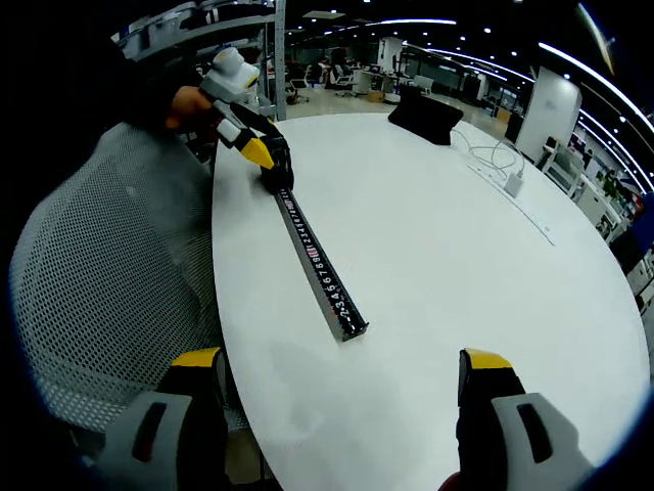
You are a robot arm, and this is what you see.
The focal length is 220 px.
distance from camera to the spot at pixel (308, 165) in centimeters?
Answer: Approximately 39.4 centimetres
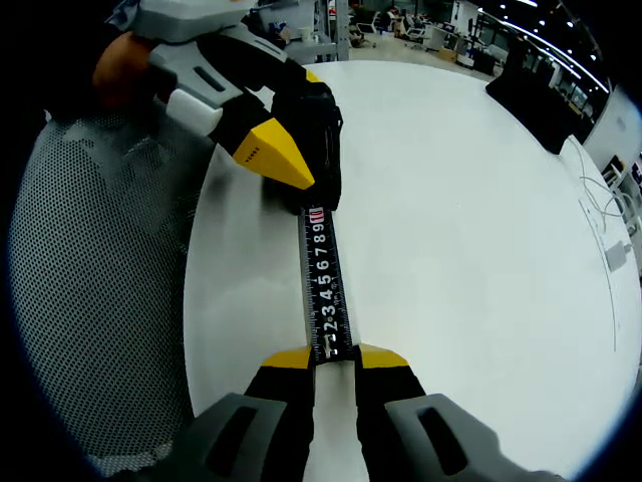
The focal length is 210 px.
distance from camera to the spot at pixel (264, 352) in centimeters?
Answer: Approximately 12.5 centimetres
